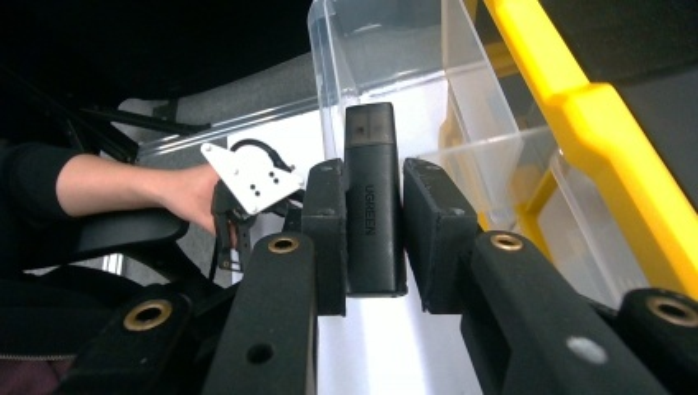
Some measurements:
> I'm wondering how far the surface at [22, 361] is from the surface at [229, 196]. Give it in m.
The distance is about 0.26 m.
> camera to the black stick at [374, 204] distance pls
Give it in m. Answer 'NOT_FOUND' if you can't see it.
0.10 m, roughly.
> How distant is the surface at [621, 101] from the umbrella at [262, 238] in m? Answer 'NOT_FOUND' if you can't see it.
NOT_FOUND
